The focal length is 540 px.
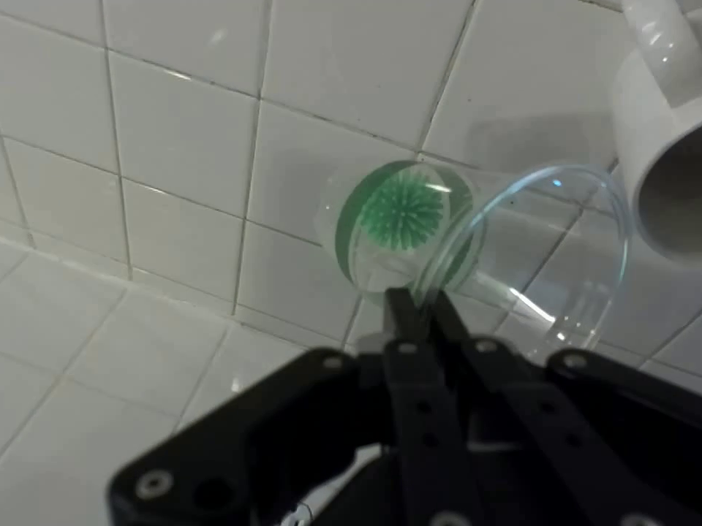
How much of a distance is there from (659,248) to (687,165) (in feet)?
0.286

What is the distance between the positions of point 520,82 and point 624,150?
8.1 centimetres

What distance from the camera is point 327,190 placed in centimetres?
39.7

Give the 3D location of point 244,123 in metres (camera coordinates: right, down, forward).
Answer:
(-0.076, -0.099, 0.376)

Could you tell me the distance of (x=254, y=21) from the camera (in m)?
0.324

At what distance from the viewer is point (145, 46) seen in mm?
353

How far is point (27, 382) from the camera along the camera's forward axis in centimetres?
46.1

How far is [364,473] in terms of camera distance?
0.301 ft

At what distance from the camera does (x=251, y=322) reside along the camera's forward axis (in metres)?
0.536

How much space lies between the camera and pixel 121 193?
1.497 ft

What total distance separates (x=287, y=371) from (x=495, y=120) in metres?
0.261

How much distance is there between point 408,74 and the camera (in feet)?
1.062

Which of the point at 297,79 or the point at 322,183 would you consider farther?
the point at 322,183

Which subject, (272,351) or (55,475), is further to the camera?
(272,351)

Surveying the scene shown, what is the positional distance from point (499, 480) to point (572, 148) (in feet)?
0.937

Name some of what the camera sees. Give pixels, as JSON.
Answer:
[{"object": "clear glass", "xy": [503, 256]}, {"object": "spiky green ball", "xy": [404, 209]}]

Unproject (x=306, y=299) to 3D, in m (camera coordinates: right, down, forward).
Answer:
(-0.041, 0.033, 0.490)

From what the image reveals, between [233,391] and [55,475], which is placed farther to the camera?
[233,391]
